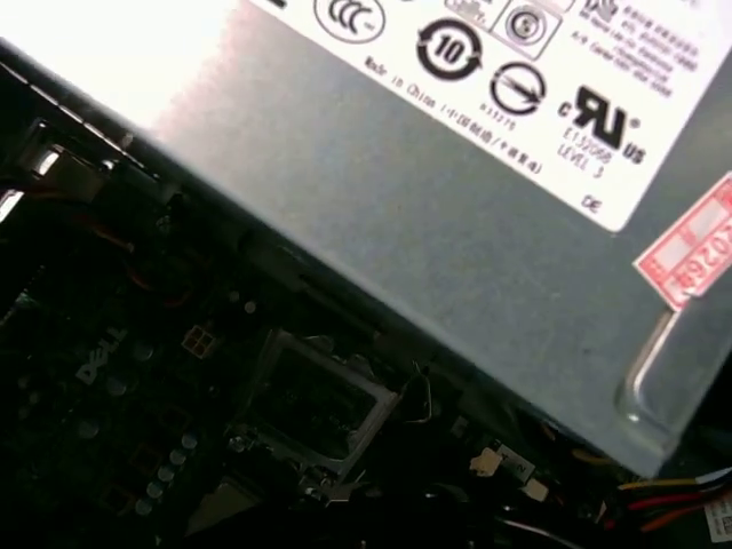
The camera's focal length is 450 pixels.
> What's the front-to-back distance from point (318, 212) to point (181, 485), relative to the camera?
about 13cm
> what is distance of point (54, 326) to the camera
about 18cm
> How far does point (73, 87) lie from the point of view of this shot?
about 5cm
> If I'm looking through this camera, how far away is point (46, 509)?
about 18cm
